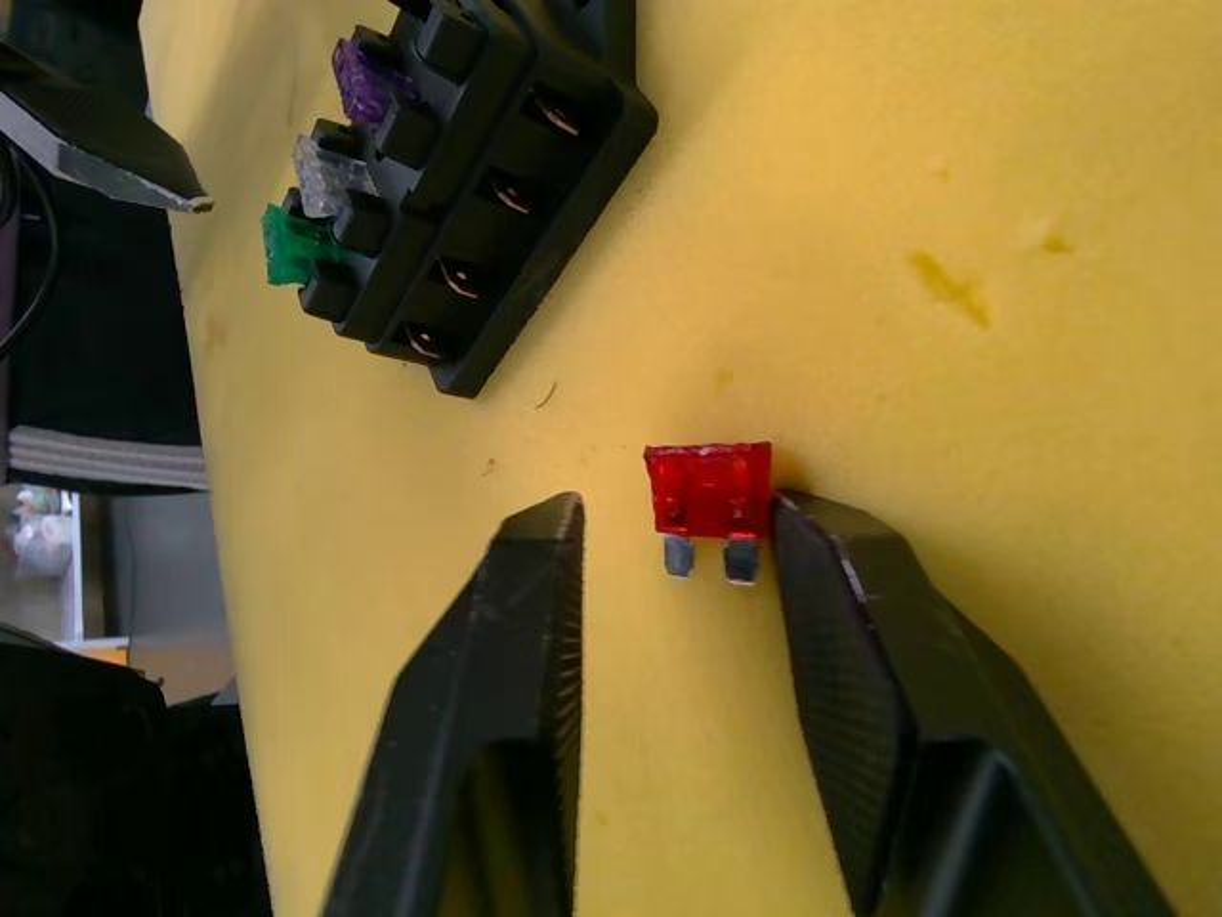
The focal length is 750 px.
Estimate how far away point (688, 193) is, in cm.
11.3
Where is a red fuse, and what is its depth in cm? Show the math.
Position in the image: (709, 490)
Edge pixels: (655, 513), (768, 513)
Size in the image = 768 - 655 = 113 px
Physical size ≈ 1.4 cm
Distance = focal length · physical size / size in the image = 750 · 1.4 / 113 = 9.3 cm
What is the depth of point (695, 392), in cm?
11.0
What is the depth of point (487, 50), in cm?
10.7
